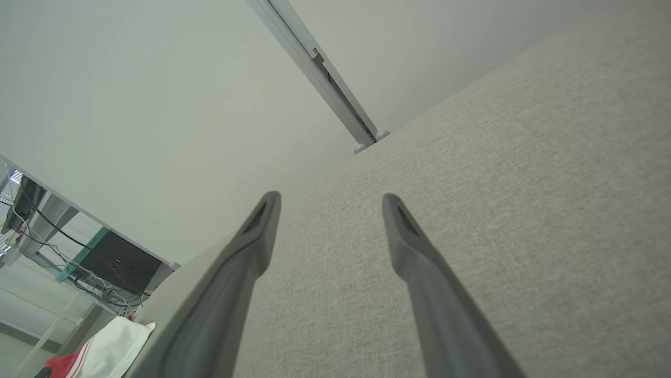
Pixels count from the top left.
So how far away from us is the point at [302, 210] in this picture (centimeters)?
38.2
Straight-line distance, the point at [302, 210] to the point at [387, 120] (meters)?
0.402
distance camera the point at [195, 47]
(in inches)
23.7
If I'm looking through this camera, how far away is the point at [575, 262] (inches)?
5.4
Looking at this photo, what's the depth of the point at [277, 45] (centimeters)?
58.7
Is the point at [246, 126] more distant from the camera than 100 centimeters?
No
